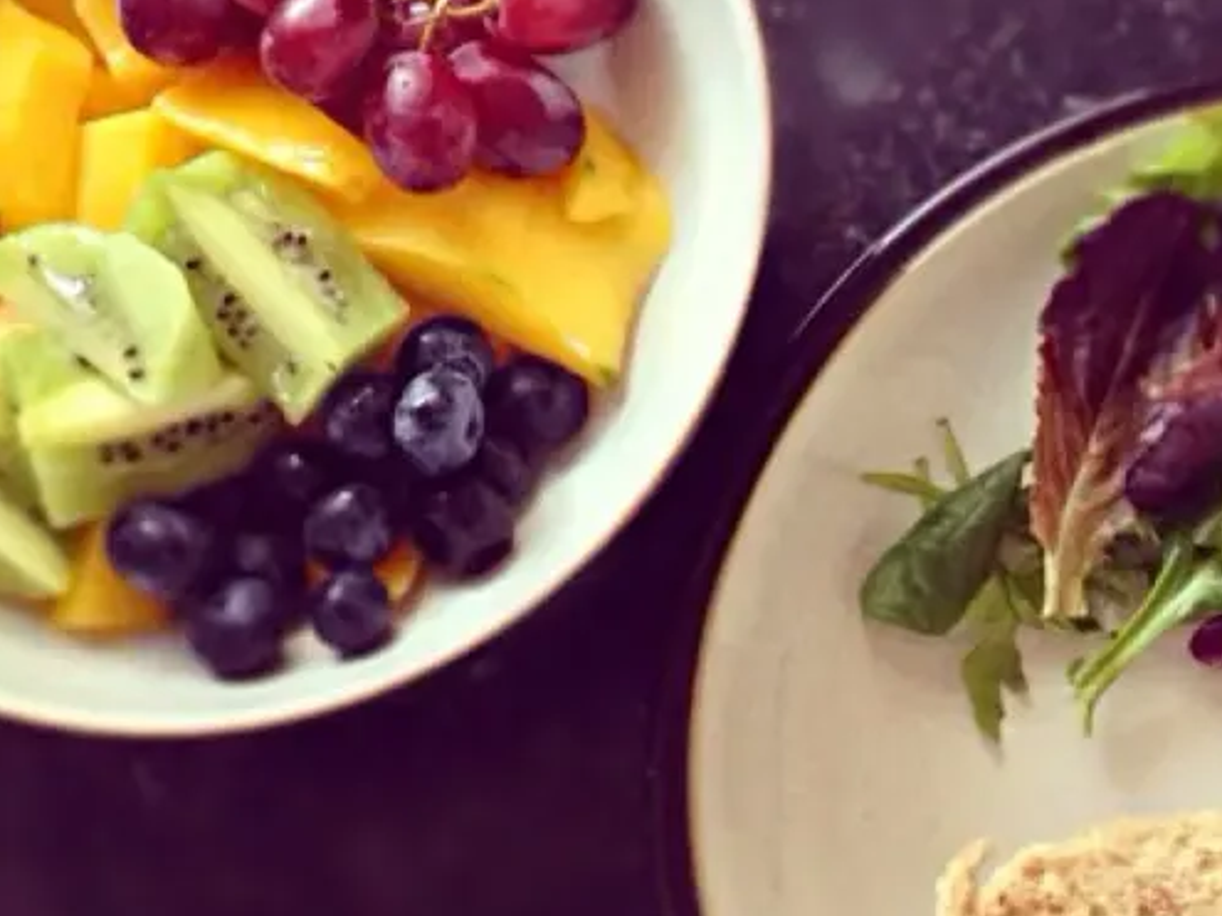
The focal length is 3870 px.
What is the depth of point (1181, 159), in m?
0.654
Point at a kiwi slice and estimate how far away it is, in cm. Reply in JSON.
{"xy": [270, 275], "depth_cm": 62.5}
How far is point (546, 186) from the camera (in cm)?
64.6
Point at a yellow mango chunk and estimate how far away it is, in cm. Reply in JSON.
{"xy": [524, 262], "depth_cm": 64.1}
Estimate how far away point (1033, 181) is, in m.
0.661
